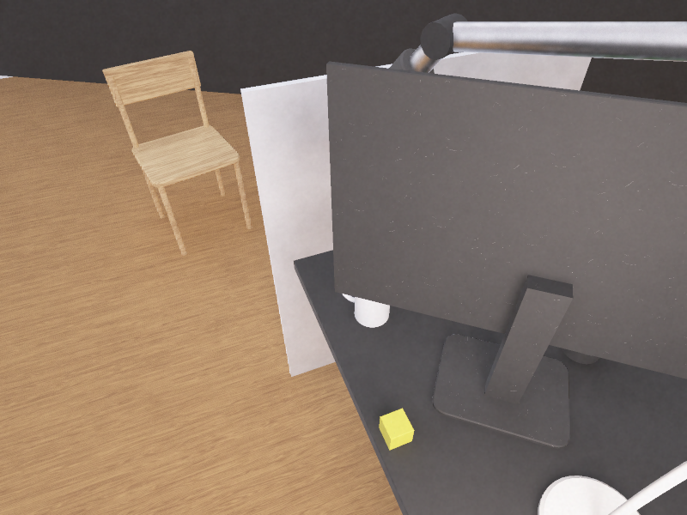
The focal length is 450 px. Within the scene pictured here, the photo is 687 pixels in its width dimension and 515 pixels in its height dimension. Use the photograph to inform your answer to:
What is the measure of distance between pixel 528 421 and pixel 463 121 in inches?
20.05

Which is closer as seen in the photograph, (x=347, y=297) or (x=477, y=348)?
(x=477, y=348)

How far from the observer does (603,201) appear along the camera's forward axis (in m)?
0.493

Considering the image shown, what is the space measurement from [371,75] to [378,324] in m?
0.515

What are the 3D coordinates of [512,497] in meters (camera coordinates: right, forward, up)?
(0.247, 0.655, -0.351)

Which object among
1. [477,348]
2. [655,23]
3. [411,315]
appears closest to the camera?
[655,23]

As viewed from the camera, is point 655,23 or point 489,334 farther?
point 489,334

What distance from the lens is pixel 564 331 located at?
0.641m

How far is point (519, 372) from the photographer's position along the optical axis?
2.273 feet

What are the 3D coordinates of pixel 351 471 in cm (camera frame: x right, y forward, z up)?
(2.9, 156.7, -75.0)

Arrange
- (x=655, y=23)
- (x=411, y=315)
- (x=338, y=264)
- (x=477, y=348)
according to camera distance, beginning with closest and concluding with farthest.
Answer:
(x=655, y=23) → (x=338, y=264) → (x=477, y=348) → (x=411, y=315)

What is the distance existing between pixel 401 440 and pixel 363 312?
24.6 cm

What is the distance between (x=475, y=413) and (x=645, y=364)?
257 mm

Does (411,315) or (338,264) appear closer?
(338,264)

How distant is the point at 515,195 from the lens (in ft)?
1.716

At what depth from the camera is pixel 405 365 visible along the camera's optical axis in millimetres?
818

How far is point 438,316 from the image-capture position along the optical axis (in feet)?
2.320

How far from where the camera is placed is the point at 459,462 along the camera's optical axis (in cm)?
69.2

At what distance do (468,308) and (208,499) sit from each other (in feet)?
4.221

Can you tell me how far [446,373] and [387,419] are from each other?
15.2cm

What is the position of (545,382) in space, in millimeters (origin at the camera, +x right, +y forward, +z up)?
(351, 778, -217)

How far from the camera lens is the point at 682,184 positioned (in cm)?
45.5

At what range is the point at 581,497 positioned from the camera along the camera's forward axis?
63.7cm
